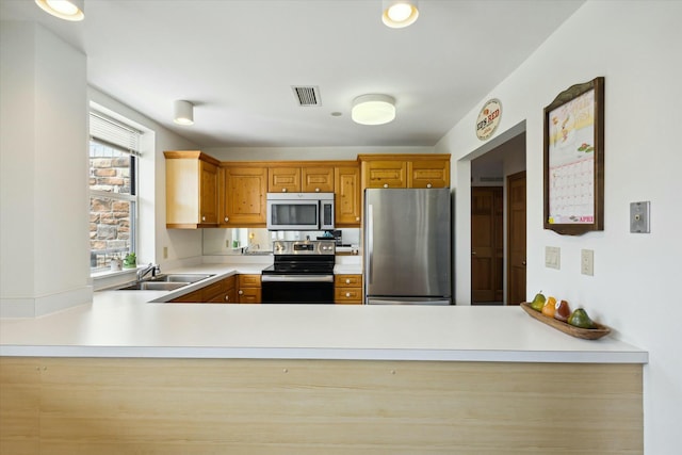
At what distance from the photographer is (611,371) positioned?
1122 mm

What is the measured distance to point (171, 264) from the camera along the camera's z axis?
337cm

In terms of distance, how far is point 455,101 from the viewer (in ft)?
8.48

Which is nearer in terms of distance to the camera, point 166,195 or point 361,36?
point 361,36

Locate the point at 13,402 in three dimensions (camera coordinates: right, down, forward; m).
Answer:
(-1.22, 0.65, 1.21)

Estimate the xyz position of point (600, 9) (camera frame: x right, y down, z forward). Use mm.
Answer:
(1055, -888, 1320)

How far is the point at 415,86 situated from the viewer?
231 cm

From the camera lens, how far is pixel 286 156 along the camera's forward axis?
4137 millimetres

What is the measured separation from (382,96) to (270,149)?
2082 millimetres

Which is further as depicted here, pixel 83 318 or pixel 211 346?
pixel 83 318

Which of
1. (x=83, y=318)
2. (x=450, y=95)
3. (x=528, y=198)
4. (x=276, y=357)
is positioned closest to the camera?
(x=276, y=357)

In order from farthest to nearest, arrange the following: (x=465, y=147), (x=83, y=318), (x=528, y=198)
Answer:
(x=465, y=147) → (x=528, y=198) → (x=83, y=318)

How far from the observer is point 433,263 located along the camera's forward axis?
3.14 meters

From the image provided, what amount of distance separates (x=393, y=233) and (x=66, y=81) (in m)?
2.59

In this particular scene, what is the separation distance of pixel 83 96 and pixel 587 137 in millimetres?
2574

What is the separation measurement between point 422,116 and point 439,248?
125 centimetres

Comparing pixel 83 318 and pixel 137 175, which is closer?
pixel 83 318

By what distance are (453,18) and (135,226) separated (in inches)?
121

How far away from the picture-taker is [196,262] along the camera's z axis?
3.89m

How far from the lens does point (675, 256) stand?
0.99 meters

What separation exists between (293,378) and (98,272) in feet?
7.33

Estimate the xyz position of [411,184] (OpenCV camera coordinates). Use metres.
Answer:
(0.76, -0.46, 3.47)

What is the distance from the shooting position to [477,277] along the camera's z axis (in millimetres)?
5215
